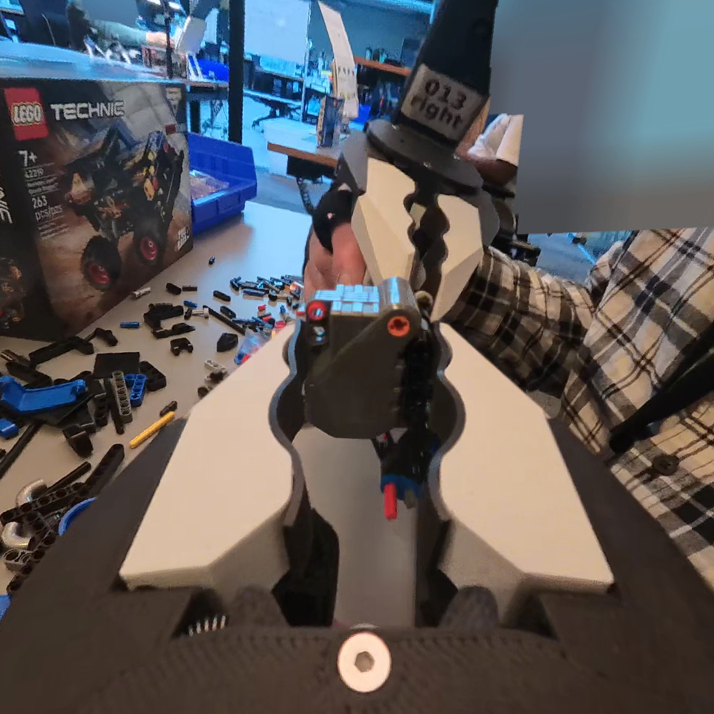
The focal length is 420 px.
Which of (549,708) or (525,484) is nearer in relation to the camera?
(549,708)

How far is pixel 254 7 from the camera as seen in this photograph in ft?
16.128

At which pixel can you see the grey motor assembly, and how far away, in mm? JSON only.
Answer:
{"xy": [357, 358], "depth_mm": 125}

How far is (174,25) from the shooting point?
3.130 meters

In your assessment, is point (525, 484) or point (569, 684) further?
point (525, 484)

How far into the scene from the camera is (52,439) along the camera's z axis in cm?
28.1

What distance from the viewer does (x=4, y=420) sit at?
0.914 ft

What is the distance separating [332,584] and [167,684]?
0.648 feet

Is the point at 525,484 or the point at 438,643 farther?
the point at 525,484

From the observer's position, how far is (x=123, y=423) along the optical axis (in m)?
0.302

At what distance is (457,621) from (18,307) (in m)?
0.412

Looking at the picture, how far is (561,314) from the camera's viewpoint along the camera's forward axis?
14.53 inches

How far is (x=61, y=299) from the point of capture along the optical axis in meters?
0.353

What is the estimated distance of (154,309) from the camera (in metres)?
0.426

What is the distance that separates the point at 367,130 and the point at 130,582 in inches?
9.25

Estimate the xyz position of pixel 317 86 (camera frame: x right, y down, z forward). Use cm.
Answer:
(-45.0, -319.3, 511.3)

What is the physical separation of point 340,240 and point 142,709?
7.55 inches

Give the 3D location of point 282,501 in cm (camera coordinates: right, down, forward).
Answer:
(-1.3, 2.5, 7.3)
